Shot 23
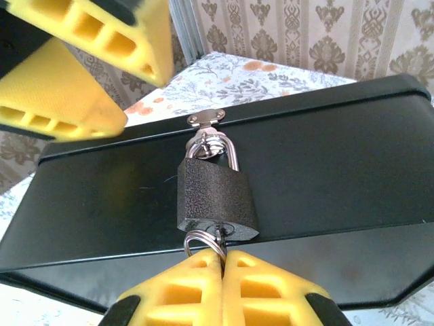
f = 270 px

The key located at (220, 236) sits 9.9 cm from the camera.
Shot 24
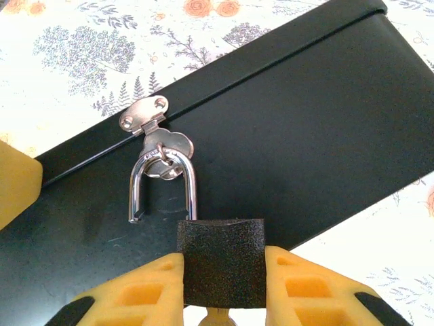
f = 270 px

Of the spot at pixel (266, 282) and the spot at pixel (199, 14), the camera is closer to the spot at pixel (266, 282).
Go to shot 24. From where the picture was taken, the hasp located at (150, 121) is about 12.1 cm away.
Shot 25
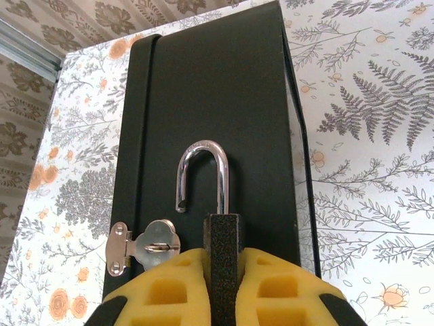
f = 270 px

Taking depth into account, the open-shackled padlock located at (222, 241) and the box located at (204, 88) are 8.0 cm apart.
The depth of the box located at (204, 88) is 12.8 cm.
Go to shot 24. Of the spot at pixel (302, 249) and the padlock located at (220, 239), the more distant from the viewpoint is the spot at pixel (302, 249).
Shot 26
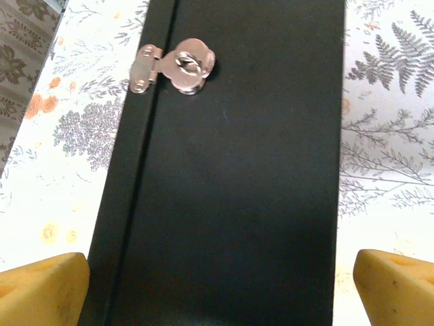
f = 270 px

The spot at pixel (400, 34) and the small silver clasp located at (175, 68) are 25.9 cm apart.
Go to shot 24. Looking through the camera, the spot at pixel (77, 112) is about 33.0 cm away.
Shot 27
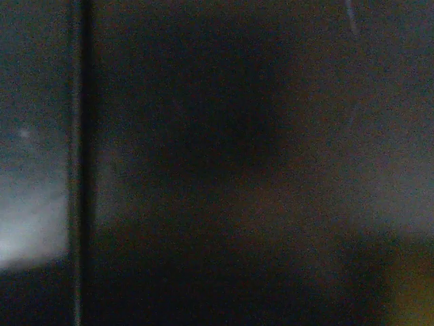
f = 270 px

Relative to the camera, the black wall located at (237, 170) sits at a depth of 6.4 cm.
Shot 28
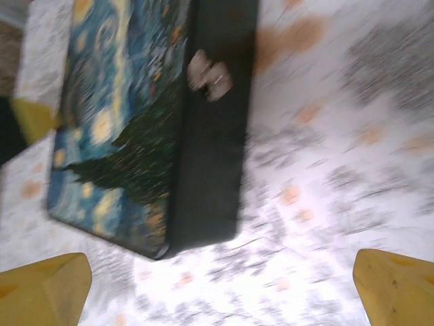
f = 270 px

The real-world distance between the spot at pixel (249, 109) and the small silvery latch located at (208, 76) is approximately 6.4 cm.
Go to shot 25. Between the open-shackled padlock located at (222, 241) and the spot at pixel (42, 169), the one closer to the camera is the open-shackled padlock located at (222, 241).
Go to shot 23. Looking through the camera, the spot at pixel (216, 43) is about 66.1 cm away.
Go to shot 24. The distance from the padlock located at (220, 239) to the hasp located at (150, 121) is 6.2 cm.
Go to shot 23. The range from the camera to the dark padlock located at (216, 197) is 10.2 cm.
